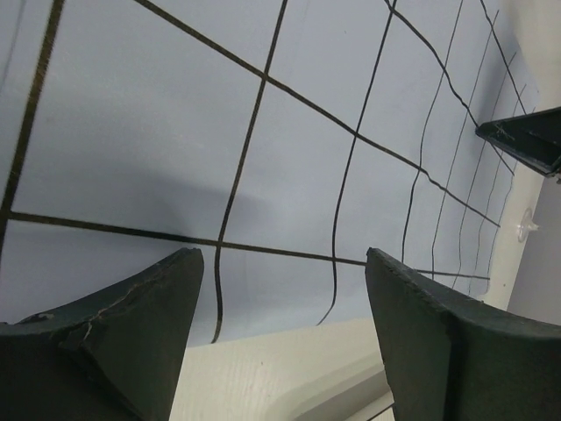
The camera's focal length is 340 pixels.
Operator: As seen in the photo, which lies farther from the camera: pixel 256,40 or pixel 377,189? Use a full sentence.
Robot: Of pixel 256,40 and pixel 377,189, the more distant from the viewpoint is pixel 377,189.
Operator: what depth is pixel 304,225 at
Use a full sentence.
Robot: From where the picture was taken, pixel 304,225 is about 19.9 cm away.
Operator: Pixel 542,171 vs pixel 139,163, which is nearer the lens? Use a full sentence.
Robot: Of pixel 139,163 and pixel 542,171, the one nearer the lens is pixel 139,163.
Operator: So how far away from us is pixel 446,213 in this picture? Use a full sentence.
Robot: Looking through the camera, pixel 446,213 is about 34.8 cm away.
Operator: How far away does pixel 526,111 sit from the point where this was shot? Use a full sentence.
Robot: The camera sees pixel 526,111 at a depth of 48.6 cm.
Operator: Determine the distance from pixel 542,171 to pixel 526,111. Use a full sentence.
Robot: Measured in 3D, the distance from pixel 542,171 to pixel 526,111 is 18.7 cm.
